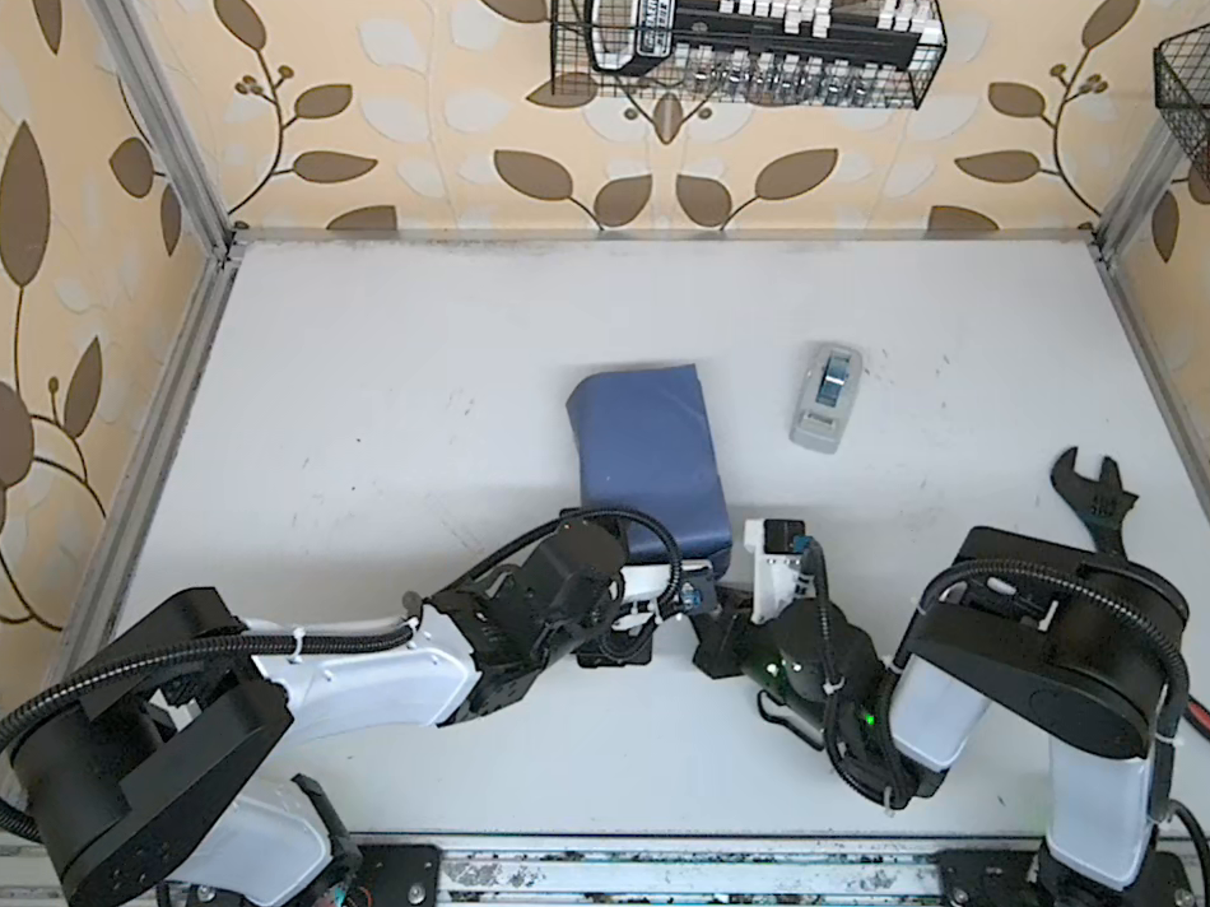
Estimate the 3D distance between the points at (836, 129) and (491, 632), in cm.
74.9
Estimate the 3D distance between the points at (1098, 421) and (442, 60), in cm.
83.8
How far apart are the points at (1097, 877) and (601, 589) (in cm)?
38.0
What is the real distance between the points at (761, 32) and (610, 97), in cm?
31.0
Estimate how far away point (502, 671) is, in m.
0.630
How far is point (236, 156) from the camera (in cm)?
117.9
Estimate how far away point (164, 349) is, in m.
1.173
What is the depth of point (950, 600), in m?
0.581
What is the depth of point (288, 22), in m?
1.030
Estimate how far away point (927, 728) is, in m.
0.650
